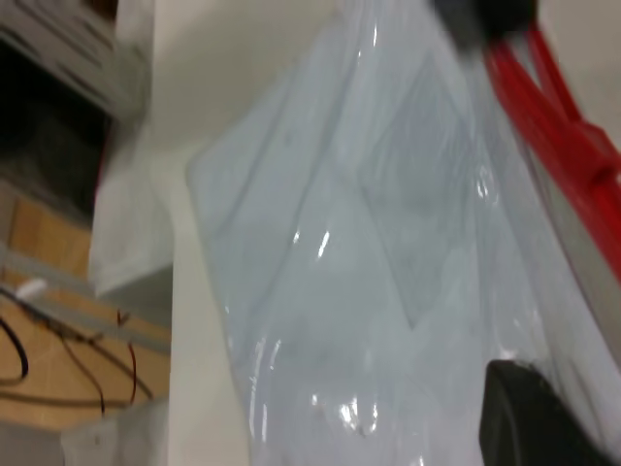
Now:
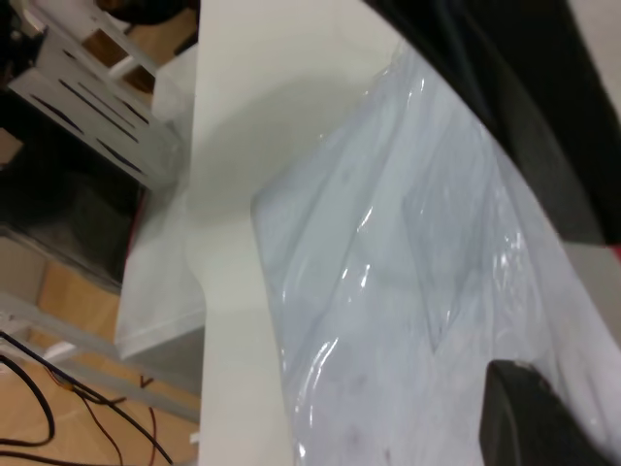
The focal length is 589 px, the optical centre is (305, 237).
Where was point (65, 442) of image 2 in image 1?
[46, 380]
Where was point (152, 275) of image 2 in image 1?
[123, 209]
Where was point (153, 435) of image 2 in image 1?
[133, 370]
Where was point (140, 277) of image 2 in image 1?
[110, 211]
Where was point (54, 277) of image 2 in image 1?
[25, 215]
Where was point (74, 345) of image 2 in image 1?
[45, 281]
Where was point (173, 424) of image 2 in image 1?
[152, 359]
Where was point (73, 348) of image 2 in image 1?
[45, 284]
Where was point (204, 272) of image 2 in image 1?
[171, 195]
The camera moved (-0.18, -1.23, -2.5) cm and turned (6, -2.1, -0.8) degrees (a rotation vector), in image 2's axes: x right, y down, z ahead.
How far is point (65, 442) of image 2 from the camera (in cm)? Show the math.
In image 1: (46, 380)
Lens distortion: small
Without the rotation = (46, 380) rotated by (-6, 2.1, 0.8) degrees = (61, 441)
Disparity in x = 61 − 65 = -4 px, too small to triangulate
Depth by eye ≈ 172.6 cm
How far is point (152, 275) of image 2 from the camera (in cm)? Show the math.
In image 1: (123, 209)
Lens distortion: small
Without the rotation = (123, 209) rotated by (-6, 2.1, 0.8) degrees = (146, 268)
Disparity in y = 268 − 275 = -7 px, too small to triangulate
Depth by eye ≈ 103.1 cm
